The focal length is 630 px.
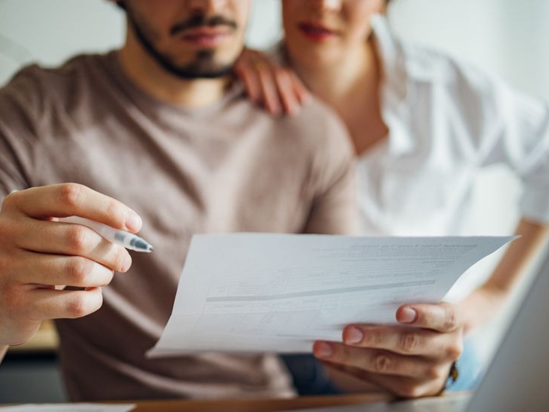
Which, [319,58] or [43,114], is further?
[319,58]

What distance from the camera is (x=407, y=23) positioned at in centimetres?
228

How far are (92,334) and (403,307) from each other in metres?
0.52

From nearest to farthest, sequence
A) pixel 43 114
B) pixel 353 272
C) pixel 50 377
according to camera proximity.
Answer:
pixel 353 272 → pixel 43 114 → pixel 50 377

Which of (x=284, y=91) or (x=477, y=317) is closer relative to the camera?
(x=284, y=91)

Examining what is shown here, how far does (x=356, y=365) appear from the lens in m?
0.71

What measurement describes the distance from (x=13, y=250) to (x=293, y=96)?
677mm

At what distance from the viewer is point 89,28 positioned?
212 cm

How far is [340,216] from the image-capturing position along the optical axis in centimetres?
106

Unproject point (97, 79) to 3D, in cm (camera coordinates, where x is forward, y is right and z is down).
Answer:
(100, -28, -20)

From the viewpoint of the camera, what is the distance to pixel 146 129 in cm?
98

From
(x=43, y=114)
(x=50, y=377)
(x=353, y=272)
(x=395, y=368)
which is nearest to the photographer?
(x=353, y=272)

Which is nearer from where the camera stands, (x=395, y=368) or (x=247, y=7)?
(x=395, y=368)

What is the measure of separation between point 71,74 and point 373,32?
78 cm

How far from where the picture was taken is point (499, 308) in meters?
1.45

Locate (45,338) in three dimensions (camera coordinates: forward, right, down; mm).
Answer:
(1838, -678, 391)

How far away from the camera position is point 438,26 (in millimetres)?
2291

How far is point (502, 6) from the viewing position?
2.27 m

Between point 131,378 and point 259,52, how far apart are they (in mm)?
676

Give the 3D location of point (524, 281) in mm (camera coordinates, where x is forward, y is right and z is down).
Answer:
(1609, 622, 189)

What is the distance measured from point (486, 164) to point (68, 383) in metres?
1.03

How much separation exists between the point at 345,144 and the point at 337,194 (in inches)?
3.8

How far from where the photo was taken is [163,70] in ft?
3.34
